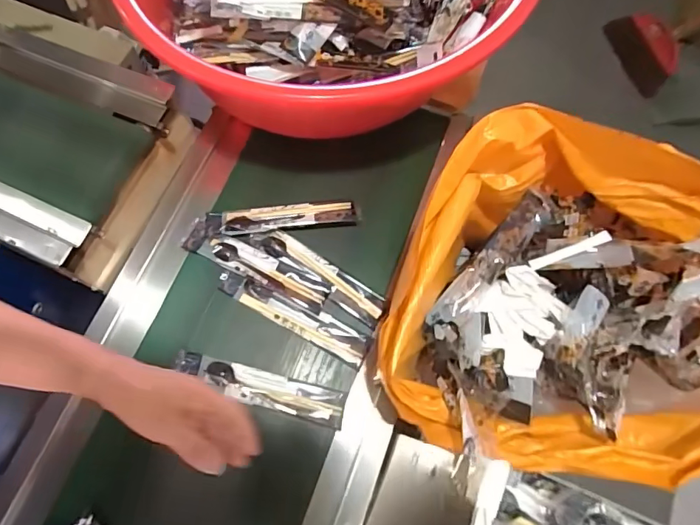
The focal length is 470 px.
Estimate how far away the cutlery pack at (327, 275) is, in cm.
69.8
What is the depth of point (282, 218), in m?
0.716
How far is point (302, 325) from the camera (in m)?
0.673
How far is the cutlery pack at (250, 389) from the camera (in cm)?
64.4
